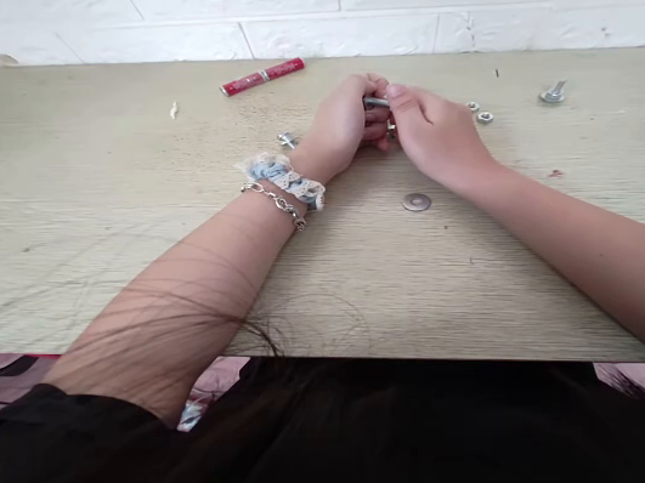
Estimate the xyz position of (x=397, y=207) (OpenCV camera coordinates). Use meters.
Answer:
(0.061, -0.036, 0.306)

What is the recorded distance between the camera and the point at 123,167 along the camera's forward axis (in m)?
0.370

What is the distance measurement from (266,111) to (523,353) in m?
0.353

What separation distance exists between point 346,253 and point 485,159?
5.31 inches

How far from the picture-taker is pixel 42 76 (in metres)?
0.457

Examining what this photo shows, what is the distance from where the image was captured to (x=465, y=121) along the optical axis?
0.885ft

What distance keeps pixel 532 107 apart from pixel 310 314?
0.322 meters

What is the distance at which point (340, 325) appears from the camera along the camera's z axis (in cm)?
26.7

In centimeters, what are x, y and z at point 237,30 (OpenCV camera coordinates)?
(-8.8, -29.2, 39.8)

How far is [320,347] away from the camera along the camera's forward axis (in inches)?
10.29

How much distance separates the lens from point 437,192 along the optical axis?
311 mm

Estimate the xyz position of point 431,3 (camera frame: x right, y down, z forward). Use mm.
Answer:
(104, -298, 344)

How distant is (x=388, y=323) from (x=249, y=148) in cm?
23.9

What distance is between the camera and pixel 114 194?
0.355 m

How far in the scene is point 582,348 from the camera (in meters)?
0.238

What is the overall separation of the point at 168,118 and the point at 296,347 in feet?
1.051

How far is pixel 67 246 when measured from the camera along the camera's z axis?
1.102 ft

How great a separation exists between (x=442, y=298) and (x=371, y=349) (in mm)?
66
